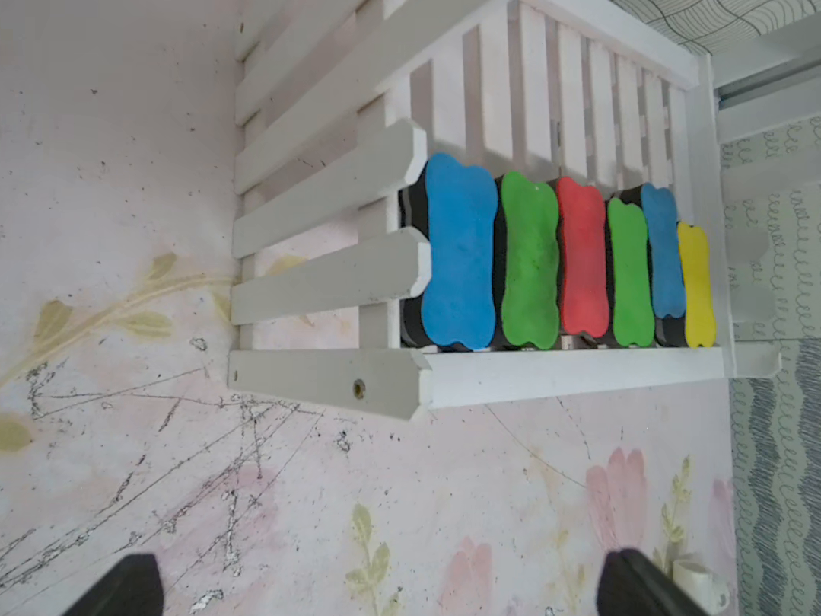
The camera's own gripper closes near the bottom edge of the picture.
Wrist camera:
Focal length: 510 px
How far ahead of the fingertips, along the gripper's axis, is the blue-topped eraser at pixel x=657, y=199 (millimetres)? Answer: 217 millimetres forward.
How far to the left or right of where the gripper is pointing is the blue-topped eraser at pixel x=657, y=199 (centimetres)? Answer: For the blue-topped eraser at pixel x=657, y=199: 15.6 centimetres to the right.
